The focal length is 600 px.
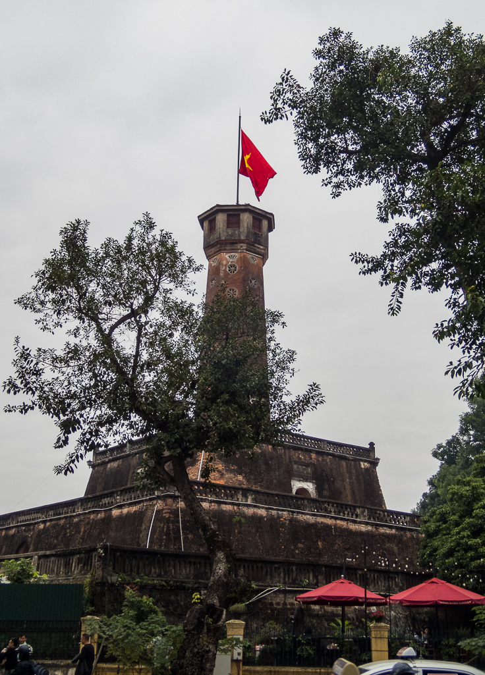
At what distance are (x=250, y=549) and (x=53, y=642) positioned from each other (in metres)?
8.75

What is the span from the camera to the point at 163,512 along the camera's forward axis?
17.5 m

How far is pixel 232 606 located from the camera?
13.2 metres

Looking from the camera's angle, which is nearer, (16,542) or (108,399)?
(108,399)

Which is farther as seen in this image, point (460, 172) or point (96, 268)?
point (96, 268)

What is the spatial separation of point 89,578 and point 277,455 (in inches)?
513

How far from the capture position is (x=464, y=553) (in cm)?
1566

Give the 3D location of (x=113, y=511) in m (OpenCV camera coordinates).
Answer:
(-4.24, 5.70, 19.77)

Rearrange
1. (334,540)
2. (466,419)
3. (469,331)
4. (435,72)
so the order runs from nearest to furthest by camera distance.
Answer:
(469,331)
(435,72)
(334,540)
(466,419)

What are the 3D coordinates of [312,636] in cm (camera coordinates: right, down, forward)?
(140, 596, 1201)

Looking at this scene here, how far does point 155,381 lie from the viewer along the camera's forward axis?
12.4 m

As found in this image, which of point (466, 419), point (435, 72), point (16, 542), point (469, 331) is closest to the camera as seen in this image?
point (469, 331)

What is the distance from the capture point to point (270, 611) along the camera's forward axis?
14875mm

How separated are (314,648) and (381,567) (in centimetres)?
678

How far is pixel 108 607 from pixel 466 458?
2534 centimetres

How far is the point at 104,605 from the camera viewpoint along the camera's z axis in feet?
38.7

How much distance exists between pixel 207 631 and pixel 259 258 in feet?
63.2

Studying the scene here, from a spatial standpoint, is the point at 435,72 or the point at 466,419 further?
the point at 466,419

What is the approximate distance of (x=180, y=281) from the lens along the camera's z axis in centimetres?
1335

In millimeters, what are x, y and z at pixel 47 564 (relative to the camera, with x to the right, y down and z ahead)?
(-4820, 5609, 14875)

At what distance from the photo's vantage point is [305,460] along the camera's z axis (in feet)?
82.6

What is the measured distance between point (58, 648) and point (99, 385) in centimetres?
489

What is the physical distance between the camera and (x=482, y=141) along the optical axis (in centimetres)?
1120
